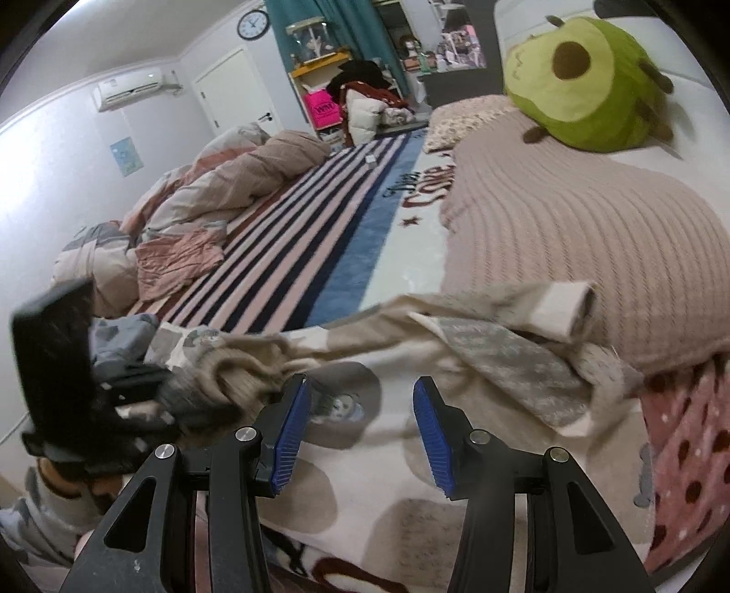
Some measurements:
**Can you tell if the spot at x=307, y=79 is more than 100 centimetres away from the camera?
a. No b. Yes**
b

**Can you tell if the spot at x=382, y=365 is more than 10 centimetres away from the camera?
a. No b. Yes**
b

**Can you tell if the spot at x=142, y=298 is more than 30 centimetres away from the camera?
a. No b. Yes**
b

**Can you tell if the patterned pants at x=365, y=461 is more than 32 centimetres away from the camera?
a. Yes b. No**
b

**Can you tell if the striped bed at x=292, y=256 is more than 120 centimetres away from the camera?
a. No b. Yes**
a

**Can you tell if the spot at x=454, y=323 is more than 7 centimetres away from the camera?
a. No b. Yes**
b

